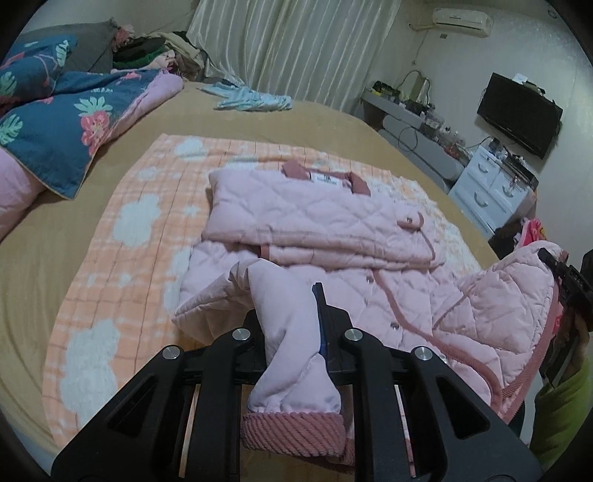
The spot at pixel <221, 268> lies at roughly 11 in from the camera.
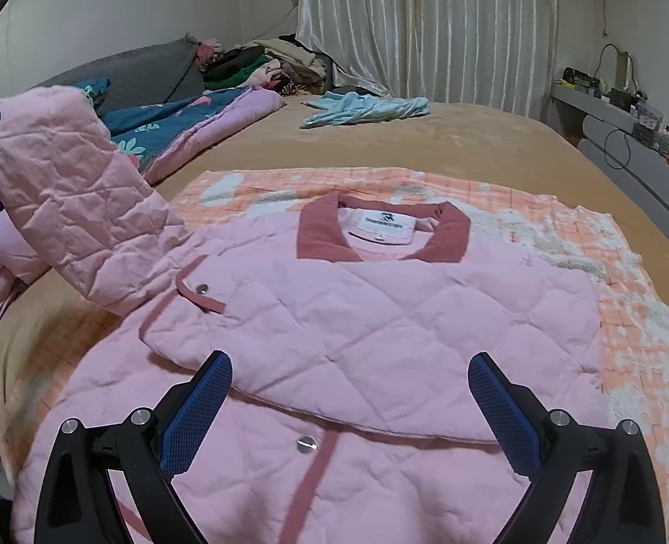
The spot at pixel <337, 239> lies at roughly 15 in from the camera.
